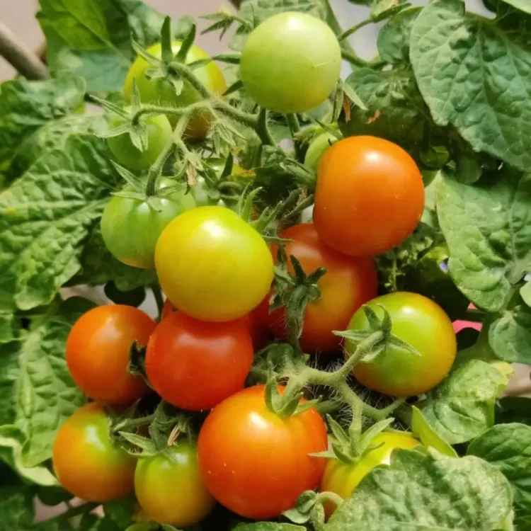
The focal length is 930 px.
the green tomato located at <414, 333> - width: 1 inch
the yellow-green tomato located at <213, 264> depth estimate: 9 inches
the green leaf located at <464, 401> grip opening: 1 inch
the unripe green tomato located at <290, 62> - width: 1 inch
